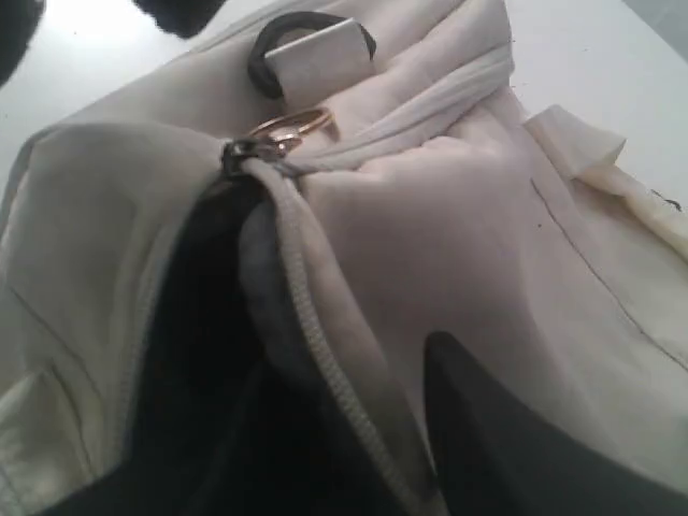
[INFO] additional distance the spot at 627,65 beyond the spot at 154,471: 487 millimetres
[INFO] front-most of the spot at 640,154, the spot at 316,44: The spot at 316,44
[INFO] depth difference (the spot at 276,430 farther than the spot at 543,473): 40 millimetres
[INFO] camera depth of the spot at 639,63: 564 millimetres
